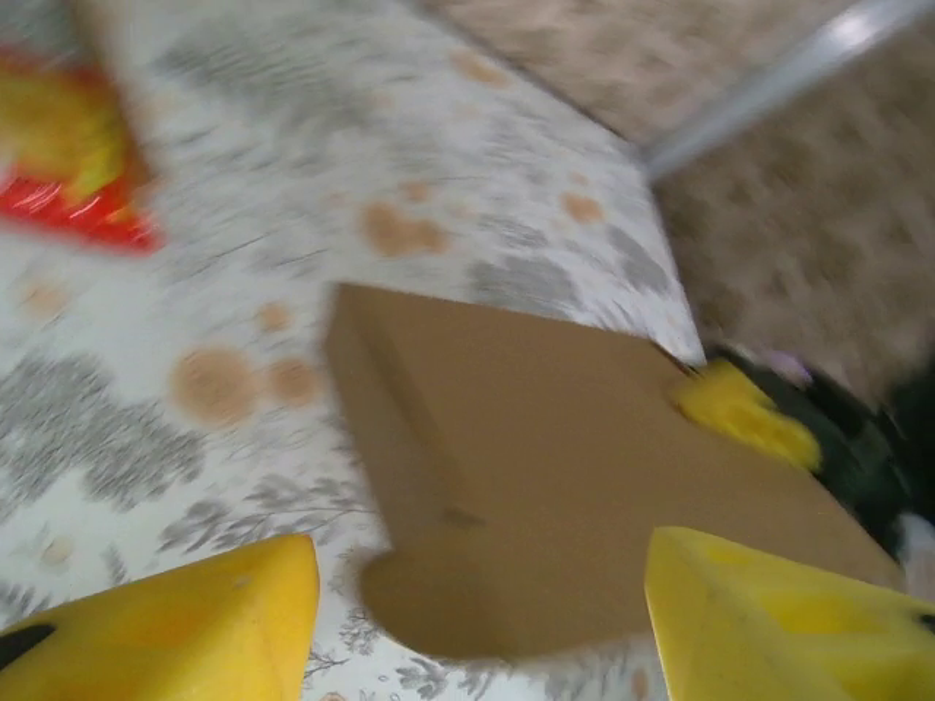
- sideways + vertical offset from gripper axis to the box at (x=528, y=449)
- Right 1.6 cm, down 4.0 cm.
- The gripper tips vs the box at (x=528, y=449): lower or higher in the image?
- Lower.
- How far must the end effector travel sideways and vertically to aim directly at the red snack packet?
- Left 18.1 cm, up 4.5 cm.
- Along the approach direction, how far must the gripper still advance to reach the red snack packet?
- 19.3 cm.
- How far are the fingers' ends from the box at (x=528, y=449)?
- 9.7 cm.
